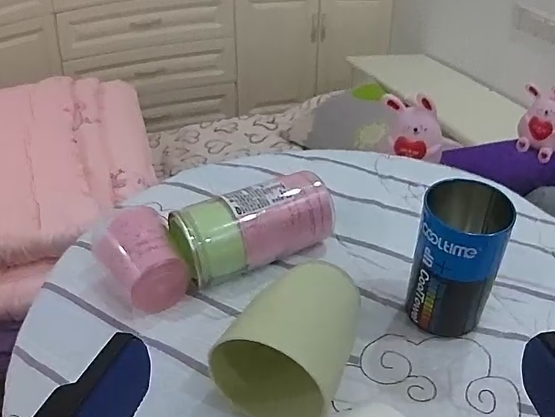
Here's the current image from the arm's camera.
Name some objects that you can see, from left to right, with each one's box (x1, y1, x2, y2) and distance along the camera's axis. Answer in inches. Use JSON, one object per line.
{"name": "pink cup", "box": [92, 207, 189, 313], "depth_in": 12.8}
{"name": "pink cup", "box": [230, 171, 334, 268], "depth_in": 14.9}
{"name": "pink rabbit figurine", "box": [385, 94, 450, 163], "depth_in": 30.6}
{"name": "blue black metal can", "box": [405, 179, 516, 337], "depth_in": 13.2}

